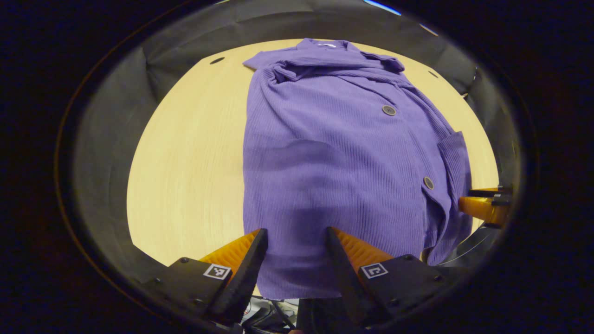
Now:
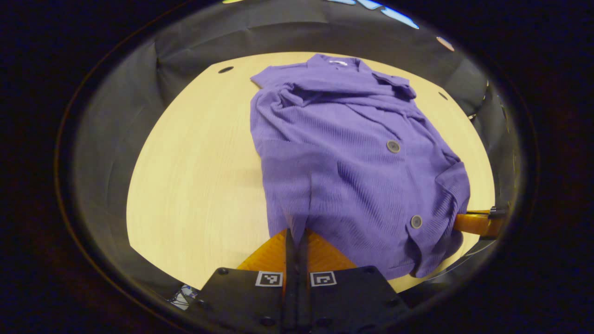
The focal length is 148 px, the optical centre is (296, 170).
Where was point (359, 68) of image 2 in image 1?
[347, 48]
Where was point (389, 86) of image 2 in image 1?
[377, 61]
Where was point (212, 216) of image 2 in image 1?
[213, 189]
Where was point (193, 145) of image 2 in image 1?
[191, 126]
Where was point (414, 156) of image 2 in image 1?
[412, 120]
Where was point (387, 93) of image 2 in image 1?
[377, 67]
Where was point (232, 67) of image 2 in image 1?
[223, 58]
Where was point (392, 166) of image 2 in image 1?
[391, 125]
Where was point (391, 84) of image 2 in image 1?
[380, 59]
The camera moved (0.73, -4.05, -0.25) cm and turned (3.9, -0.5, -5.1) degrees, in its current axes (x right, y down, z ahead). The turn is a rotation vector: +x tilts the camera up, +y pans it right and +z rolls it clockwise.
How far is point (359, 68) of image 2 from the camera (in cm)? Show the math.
In image 1: (347, 48)
Lens distortion: too large to triangulate
Estimated depth ≈ 29.9 cm
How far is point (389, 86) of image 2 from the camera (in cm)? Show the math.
In image 1: (377, 61)
Lens distortion: too large to triangulate
Estimated depth ≈ 21.9 cm
